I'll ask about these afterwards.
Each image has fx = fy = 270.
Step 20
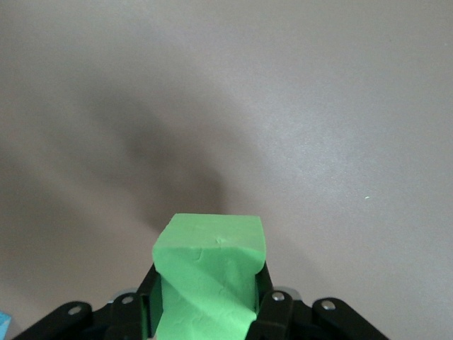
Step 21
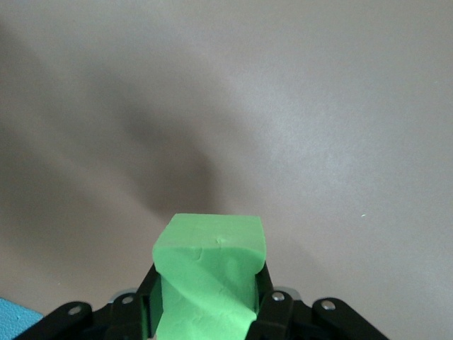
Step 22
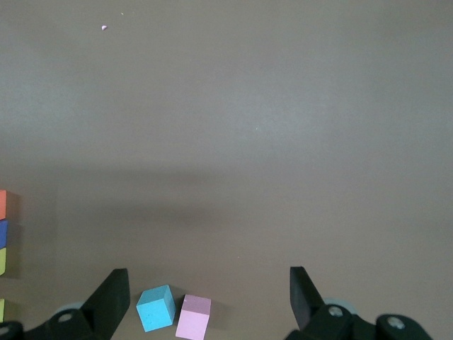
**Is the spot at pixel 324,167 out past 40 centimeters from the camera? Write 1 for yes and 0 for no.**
1

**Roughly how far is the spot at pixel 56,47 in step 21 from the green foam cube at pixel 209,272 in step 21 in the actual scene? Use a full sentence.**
The direct distance between the spot at pixel 56,47 in step 21 and the green foam cube at pixel 209,272 in step 21 works out to 27.0 centimeters.

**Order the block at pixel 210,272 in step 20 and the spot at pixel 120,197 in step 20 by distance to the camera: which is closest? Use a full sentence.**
Between the block at pixel 210,272 in step 20 and the spot at pixel 120,197 in step 20, the one more in the foreground is the block at pixel 210,272 in step 20.

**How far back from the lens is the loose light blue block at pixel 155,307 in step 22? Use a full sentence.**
In camera coordinates, the loose light blue block at pixel 155,307 in step 22 has a depth of 55.3 centimeters.

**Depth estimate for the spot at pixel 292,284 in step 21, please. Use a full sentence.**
The spot at pixel 292,284 in step 21 has a depth from the camera of 30.5 centimeters.

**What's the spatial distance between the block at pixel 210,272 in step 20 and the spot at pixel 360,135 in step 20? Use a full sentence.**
The block at pixel 210,272 in step 20 and the spot at pixel 360,135 in step 20 are 18.7 centimeters apart.

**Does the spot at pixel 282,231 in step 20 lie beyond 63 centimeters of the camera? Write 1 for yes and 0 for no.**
0

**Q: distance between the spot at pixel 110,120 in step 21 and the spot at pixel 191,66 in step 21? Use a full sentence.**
Between the spot at pixel 110,120 in step 21 and the spot at pixel 191,66 in step 21, the distance is 10.0 centimeters.

